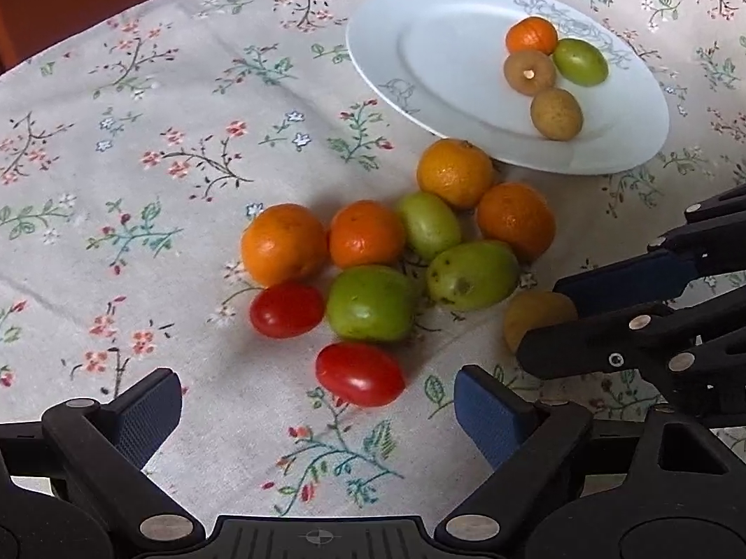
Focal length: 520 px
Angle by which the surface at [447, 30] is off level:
4 degrees
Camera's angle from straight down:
33 degrees
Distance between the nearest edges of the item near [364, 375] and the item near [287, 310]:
1.3 centimetres
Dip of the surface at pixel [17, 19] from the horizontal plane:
90 degrees
